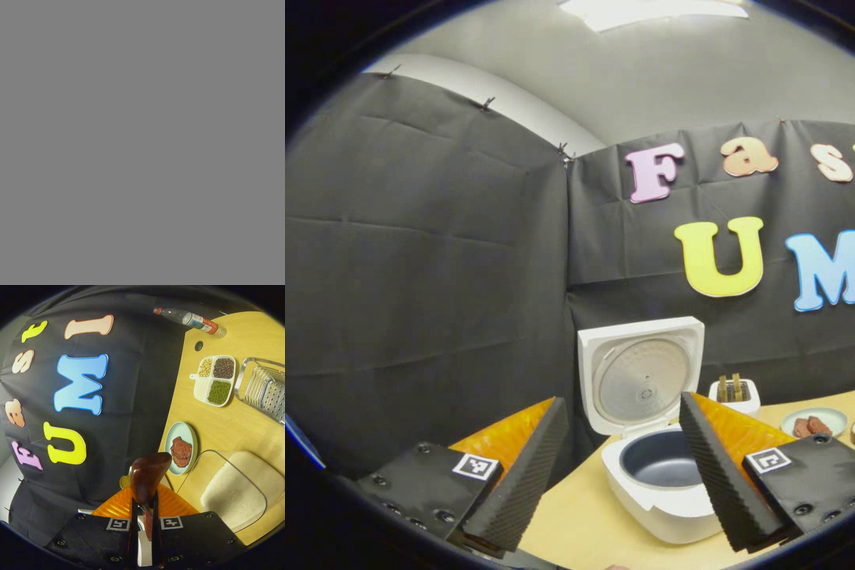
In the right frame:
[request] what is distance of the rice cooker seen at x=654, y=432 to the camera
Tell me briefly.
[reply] About 43.3 centimetres.
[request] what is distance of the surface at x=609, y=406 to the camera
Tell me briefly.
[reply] About 43.1 centimetres.
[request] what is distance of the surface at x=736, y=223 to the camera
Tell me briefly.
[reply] About 77.9 centimetres.
